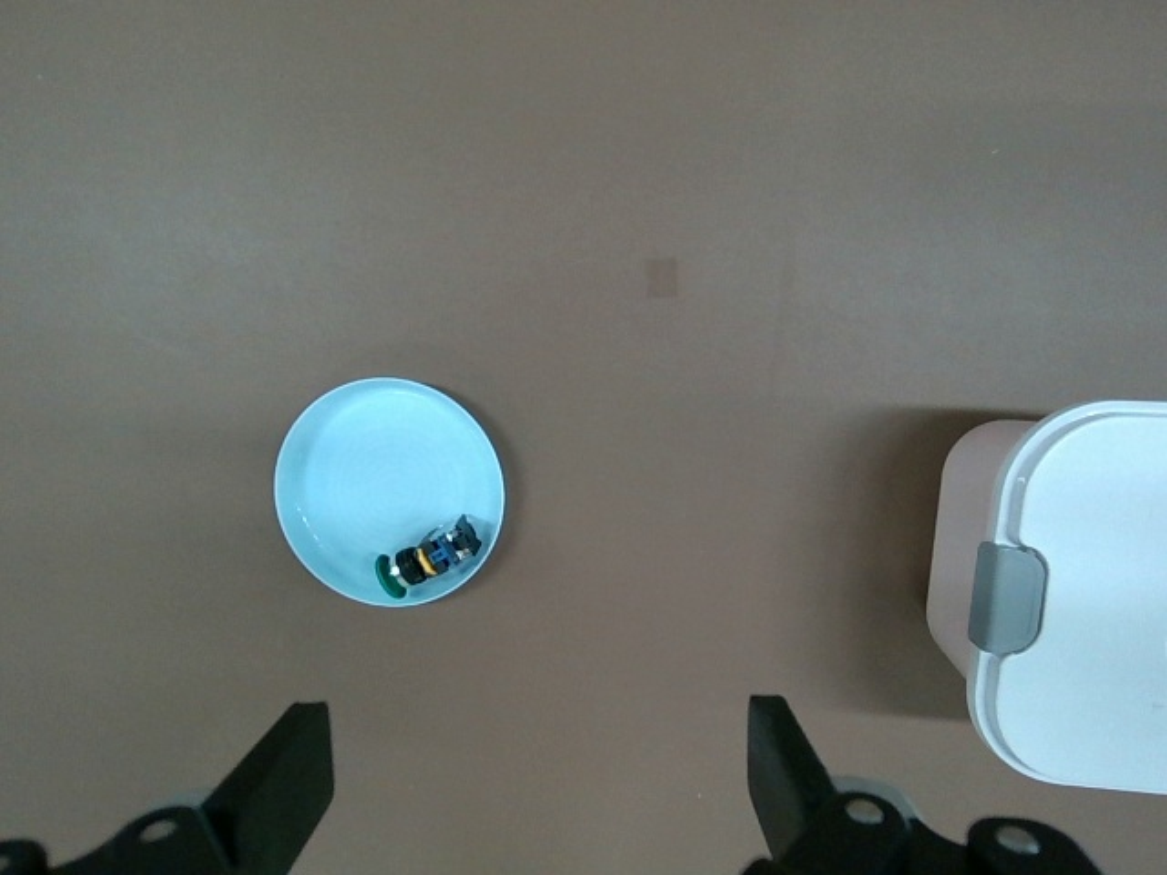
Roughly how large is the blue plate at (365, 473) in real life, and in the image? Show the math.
Physical size ≈ 18.7 cm
Edge pixels: (274, 492), (506, 492)
Size in the image = 506 - 274 = 232 px
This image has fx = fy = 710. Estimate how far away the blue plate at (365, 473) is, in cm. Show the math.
Distance from the camera = focal length * physical size / size in the image = 710 * 18.7 / 232 = 57.2 cm
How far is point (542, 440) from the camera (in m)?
0.567
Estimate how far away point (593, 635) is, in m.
0.586
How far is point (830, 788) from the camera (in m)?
0.115
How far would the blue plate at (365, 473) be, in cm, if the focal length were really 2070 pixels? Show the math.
Distance from the camera = focal length * physical size / size in the image = 2070 * 18.7 / 232 = 166.8 cm
